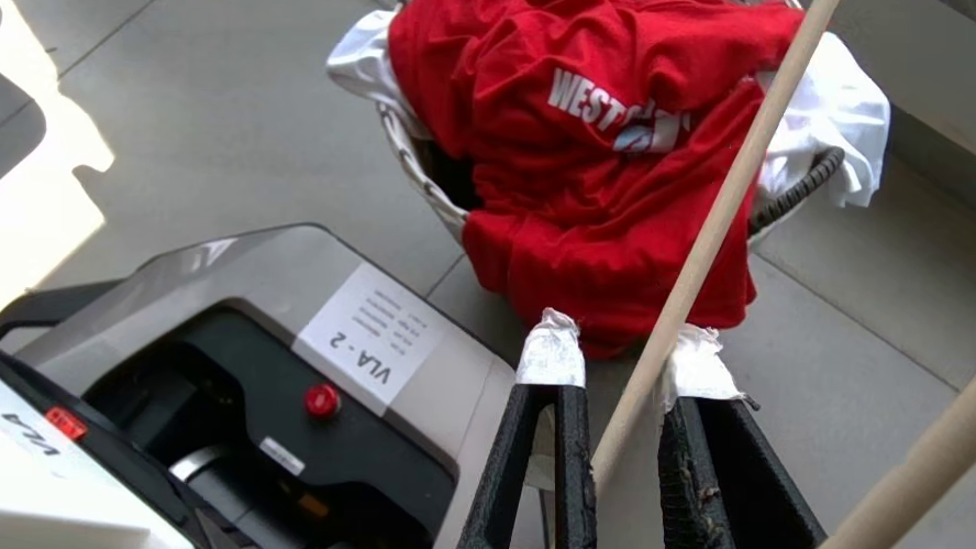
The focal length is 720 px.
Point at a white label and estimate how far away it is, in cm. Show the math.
Position in the image: (376, 331)
Endpoints: (332, 295), (416, 370)
Apparent size = √((416 − 332)² + (370 − 295)²) = 113 px
Actual size ≈ 9.9 cm
Distance = focal length × actual size / apparent size = 720 × 9.9 / 113 = 63.1 cm
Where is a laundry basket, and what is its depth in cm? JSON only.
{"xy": [420, 163], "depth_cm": 58.8}
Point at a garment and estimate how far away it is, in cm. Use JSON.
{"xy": [577, 75], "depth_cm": 50.5}
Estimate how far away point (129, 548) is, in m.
0.30
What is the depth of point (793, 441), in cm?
83.9
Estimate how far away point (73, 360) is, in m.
0.59
